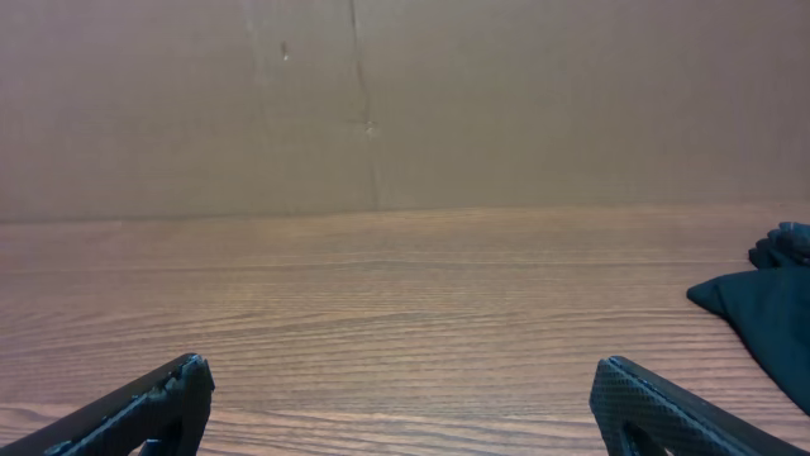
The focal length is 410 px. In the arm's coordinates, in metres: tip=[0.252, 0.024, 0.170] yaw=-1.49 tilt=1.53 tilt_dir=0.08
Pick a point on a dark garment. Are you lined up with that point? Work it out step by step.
Dark garment: pixel (757, 298)
Going straight down, the gripper lands: below the image
Gap right in the image ~ 0.297 m
Gap up in the image ~ 0.221 m
Image right, in the arm's axes = (cos(yaw), sin(yaw)) = (cos(-1.49), sin(-1.49)) = (0.081, -0.997)
Image up, in the arm's axes = (-sin(yaw), cos(yaw)) = (0.997, 0.081)
Move = gap right * image right + gap up * image up = 0.297 * (0.081, -0.997) + 0.221 * (0.997, 0.081) = (0.244, -0.278) m
Goal = tip + move = (0.252, 0.024) + (0.244, -0.278) = (0.496, -0.254) m
Distance to move = sqrt(0.244**2 + (-0.278)**2) = 0.370 m
Lined up (within 0.02 m)? 0.370 >= 0.02, so no
